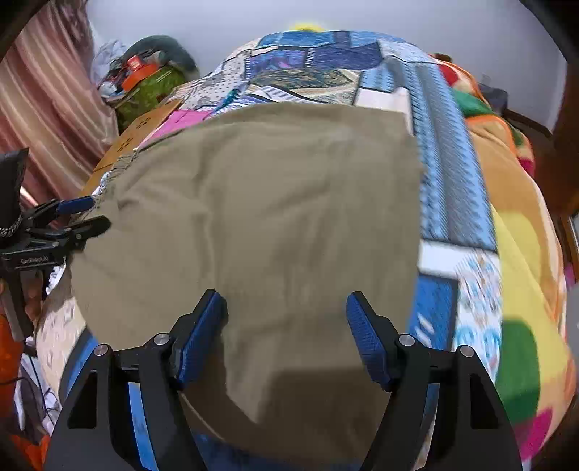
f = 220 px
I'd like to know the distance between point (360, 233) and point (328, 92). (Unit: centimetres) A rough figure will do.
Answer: Estimated: 28cm.
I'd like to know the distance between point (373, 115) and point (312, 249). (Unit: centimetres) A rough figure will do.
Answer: Estimated: 20cm.
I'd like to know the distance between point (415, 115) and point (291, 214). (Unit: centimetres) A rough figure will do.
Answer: Estimated: 26cm.
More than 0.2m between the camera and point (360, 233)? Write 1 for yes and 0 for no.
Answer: 0
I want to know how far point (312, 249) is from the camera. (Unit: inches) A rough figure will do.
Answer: I'd estimate 5in.
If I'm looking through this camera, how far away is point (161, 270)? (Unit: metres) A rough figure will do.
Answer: Depth: 0.14m.
